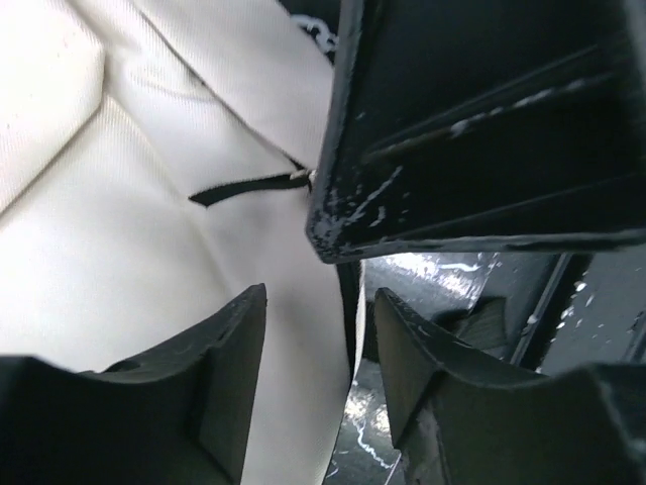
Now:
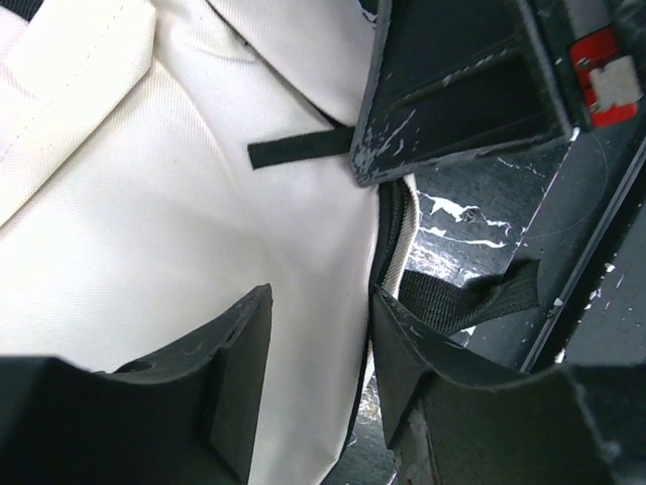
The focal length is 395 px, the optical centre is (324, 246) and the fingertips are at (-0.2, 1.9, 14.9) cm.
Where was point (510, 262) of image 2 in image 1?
[481, 290]
